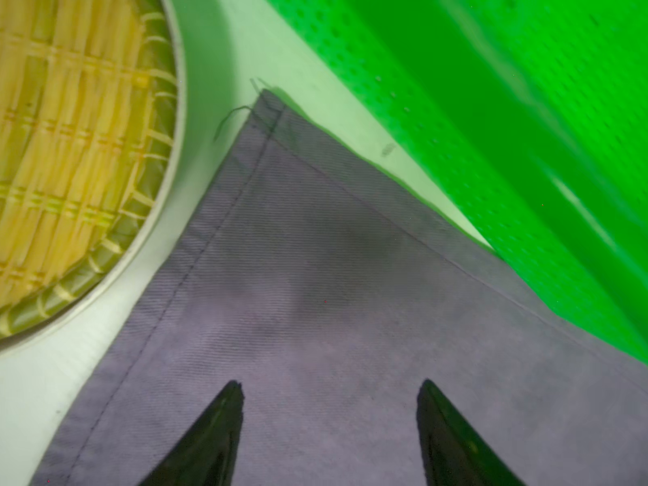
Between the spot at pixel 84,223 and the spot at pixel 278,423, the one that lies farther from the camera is the spot at pixel 278,423.
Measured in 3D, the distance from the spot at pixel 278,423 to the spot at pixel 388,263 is 10 centimeters.
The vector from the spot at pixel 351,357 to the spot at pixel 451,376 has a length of 6 centimeters.
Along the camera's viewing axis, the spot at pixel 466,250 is 15 centimeters out.
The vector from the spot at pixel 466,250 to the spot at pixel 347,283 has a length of 7 centimeters.
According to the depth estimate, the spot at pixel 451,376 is 15 centimeters from the camera.
